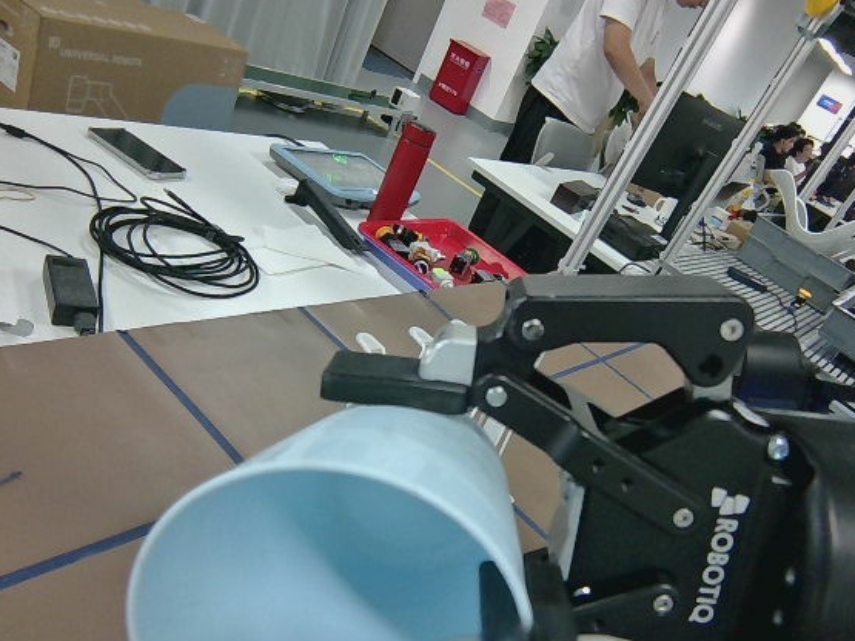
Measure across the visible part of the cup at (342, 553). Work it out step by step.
Actual span ~ 8.0 cm
Opposite edges: (130, 591), (514, 524)
Span in the image = sqrt((514 - 130)**2 + (591 - 524)**2) = 390 px
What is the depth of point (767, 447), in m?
0.18
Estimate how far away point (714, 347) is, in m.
0.18
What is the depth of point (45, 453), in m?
0.57
